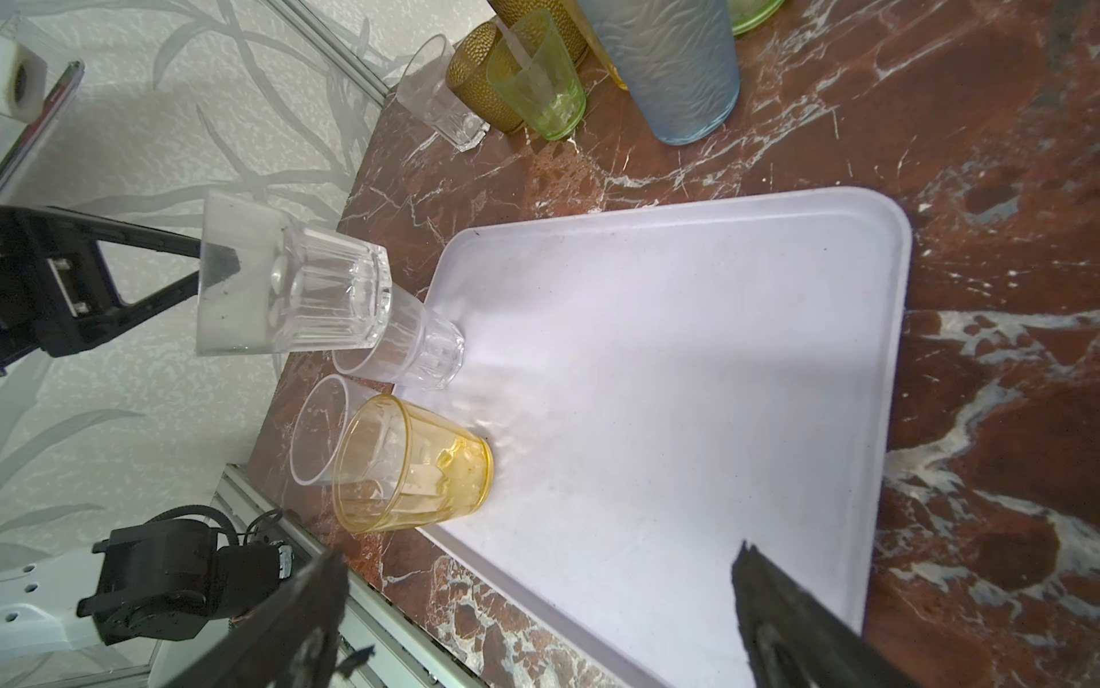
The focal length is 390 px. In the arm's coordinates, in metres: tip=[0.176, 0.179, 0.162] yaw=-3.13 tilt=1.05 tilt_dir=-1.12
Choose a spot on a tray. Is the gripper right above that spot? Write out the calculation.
Tray: at (674, 383)
Going straight down, the gripper lands at: (705, 551)
Error right in the image ≈ -0.002 m
Error up in the image ≈ 0.089 m
Image right, in the arm's axes = (cos(yaw), sin(yaw)) = (cos(-3.13), sin(-3.13)) = (-1.000, -0.012)
Image up, in the arm's axes = (-sin(yaw), cos(yaw)) = (0.012, -1.000)
Move = error right * image right + error up * image up = -0.002 * (-1.000, -0.012) + 0.089 * (0.012, -1.000) = (0.003, -0.089) m
Goal = tip + move = (0.176, 0.179) + (0.003, -0.089) = (0.179, 0.090) m
Length of the move = sqrt(0.003^2 + (-0.089)^2) = 0.089 m
Lined up (within 0.02 m)? 0.089 >= 0.02, so no
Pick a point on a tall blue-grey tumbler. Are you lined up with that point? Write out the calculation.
Tall blue-grey tumbler: at (666, 41)
Going straight down, the gripper lands at: (705, 551)
Error right in the image ≈ 0.048 m, ignoring height (the point only appears left of the landing spot because of the viewpoint)
Error up in the image ≈ 0.258 m
Image right, in the arm's axes = (cos(yaw), sin(yaw)) = (cos(-3.13), sin(-3.13)) = (-1.000, -0.012)
Image up, in the arm's axes = (-sin(yaw), cos(yaw)) = (0.012, -1.000)
Move = error right * image right + error up * image up = 0.048 * (-1.000, -0.012) + 0.258 * (0.012, -1.000) = (-0.045, -0.259) m
Goal = tip + move = (0.176, 0.179) + (-0.045, -0.259) = (0.131, -0.080) m
Length of the move = sqrt((-0.045)^2 + (-0.259)^2) = 0.263 m
Lined up (within 0.02 m)? 0.263 >= 0.02, so no
